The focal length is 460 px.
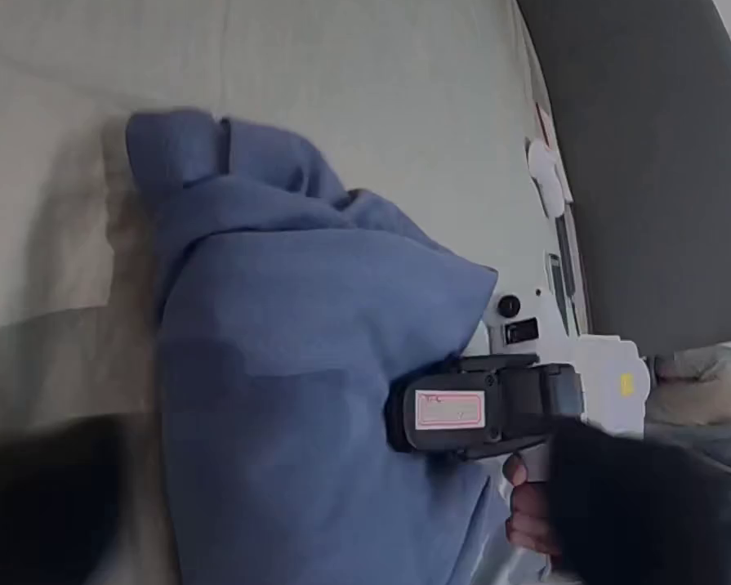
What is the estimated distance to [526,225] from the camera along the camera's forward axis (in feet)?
2.048

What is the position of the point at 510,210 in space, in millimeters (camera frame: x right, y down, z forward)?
(185, -99, 564)

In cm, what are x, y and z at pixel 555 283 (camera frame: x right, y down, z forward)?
(32.5, -0.6, 75.9)

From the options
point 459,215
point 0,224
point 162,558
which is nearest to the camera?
point 0,224

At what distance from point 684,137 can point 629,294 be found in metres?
0.382

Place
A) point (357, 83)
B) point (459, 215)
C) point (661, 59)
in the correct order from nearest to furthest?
point (357, 83)
point (459, 215)
point (661, 59)

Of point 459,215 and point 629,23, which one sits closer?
point 459,215

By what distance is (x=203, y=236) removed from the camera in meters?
0.111

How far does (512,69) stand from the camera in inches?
30.46

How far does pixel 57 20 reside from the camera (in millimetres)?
114

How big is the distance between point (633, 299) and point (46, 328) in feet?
3.632

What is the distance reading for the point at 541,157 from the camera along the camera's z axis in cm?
73.4

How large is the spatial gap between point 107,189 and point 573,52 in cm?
118.6

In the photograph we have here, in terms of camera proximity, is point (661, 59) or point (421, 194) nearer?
point (421, 194)

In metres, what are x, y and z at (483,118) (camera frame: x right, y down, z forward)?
(0.147, -0.206, 0.525)

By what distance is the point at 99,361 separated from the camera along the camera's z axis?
5.03 inches

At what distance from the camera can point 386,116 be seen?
30.8 cm

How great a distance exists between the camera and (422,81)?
0.376 metres

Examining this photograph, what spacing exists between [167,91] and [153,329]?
0.299 ft

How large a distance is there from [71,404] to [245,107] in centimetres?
14.4

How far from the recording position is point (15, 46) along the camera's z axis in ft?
0.336

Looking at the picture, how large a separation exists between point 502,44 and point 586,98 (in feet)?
1.229

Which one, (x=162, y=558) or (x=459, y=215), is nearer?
(x=162, y=558)
